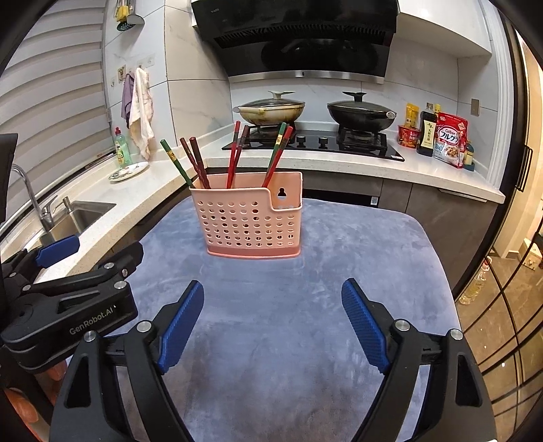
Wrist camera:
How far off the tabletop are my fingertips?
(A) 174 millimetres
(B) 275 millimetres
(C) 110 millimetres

A

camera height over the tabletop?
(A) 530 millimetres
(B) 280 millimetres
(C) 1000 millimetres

B

